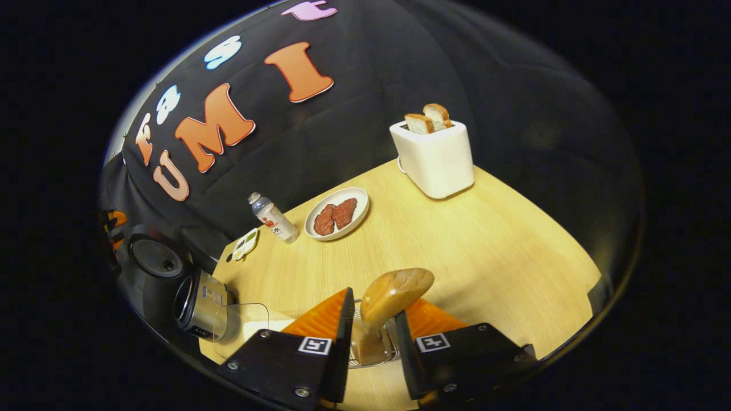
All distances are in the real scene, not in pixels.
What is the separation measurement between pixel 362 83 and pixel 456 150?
0.446m

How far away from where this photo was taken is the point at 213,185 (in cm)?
59.8

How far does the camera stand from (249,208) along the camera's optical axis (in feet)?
2.364

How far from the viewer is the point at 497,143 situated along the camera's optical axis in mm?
541

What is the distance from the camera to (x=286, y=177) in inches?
26.10

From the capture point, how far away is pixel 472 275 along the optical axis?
21.8 cm

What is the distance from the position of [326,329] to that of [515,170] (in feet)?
2.745

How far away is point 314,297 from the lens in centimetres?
31.6

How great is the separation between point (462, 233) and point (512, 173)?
574 millimetres

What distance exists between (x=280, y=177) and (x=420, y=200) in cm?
53.9

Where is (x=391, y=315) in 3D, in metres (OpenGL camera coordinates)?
(0.016, -0.076, -0.097)

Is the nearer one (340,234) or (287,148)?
(340,234)

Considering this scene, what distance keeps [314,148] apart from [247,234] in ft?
1.766

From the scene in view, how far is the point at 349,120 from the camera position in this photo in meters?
0.563

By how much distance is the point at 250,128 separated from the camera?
1.667ft

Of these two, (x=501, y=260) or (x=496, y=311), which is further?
(x=501, y=260)

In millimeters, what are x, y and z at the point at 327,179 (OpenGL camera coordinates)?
(-152, 132, -695)

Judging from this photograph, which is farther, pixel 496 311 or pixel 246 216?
pixel 246 216

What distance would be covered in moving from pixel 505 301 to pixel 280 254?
1.820 feet

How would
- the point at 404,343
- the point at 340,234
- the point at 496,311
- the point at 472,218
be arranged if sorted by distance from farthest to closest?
the point at 340,234 → the point at 472,218 → the point at 496,311 → the point at 404,343

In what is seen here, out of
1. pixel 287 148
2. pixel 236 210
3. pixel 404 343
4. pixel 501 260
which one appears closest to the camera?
pixel 404 343

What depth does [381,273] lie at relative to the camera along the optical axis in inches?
11.88

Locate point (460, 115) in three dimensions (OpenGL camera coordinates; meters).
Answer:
(0.370, 0.421, -0.559)
